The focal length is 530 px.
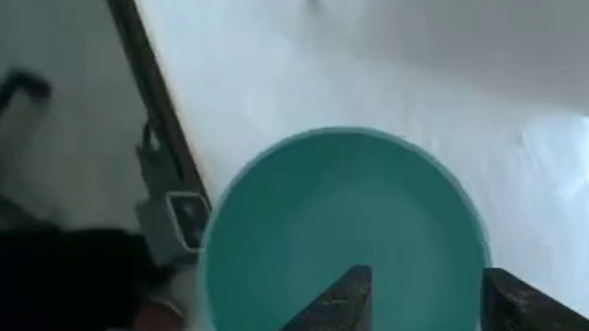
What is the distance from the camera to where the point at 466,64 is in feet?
1.144

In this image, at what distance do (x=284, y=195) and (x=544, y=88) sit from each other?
0.187 meters

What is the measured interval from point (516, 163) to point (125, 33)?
1.040 feet

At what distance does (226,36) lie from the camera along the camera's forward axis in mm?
414

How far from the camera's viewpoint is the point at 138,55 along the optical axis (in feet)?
1.440

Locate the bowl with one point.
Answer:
(339, 236)

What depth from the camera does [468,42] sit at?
35.0 cm

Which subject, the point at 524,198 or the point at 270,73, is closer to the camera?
the point at 524,198

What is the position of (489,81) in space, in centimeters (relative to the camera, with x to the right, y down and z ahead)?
(13.1, -5.6, 34.2)

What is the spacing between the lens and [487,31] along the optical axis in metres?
0.346

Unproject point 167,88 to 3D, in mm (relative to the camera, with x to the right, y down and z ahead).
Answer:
(-94, -58, 427)

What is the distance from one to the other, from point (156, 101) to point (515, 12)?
0.272 metres

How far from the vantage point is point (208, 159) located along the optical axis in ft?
1.343

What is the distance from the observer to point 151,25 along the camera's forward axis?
43.7 cm

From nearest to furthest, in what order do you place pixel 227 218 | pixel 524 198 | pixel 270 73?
pixel 227 218 → pixel 524 198 → pixel 270 73

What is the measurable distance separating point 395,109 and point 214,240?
0.164m

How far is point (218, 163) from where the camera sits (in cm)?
40.6

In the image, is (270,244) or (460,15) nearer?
(270,244)
